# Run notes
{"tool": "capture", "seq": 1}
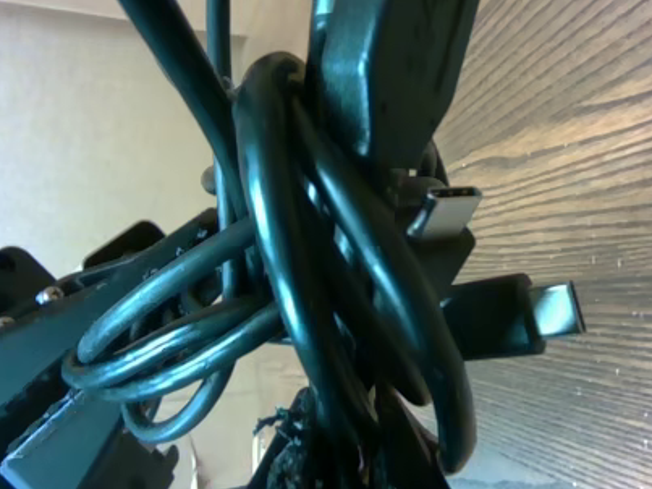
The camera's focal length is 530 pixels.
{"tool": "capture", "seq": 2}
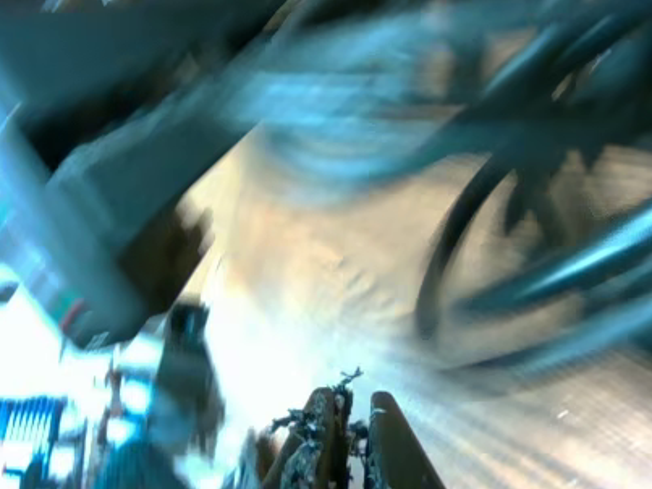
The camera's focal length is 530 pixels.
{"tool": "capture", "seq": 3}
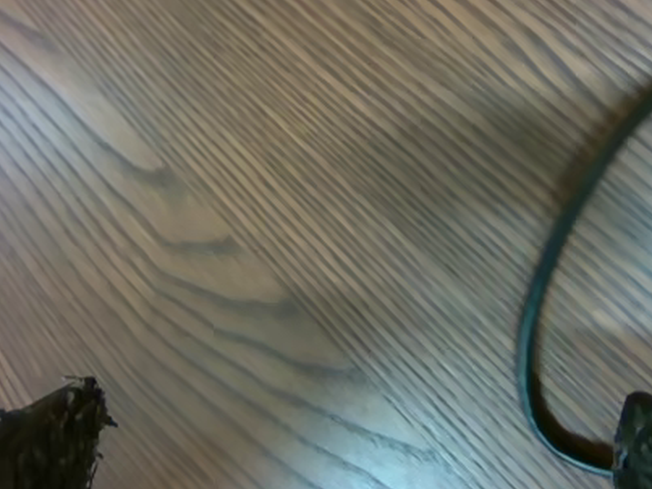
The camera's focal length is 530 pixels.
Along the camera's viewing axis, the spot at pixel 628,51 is 0.129 m out.
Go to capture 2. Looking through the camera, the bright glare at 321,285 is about 0.497 m away.
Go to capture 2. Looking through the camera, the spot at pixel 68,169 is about 0.101 m away.
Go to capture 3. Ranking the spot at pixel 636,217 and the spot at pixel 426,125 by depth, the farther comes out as the spot at pixel 426,125.
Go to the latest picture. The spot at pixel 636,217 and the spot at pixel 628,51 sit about 0.044 m from each other.
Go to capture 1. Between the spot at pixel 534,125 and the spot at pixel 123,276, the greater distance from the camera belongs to the spot at pixel 534,125.
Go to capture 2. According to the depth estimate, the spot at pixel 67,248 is 0.109 m from the camera.
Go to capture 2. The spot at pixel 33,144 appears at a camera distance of 0.099 m.
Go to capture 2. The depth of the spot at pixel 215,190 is 0.904 m.
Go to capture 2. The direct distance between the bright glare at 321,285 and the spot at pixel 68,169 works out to 0.402 m.
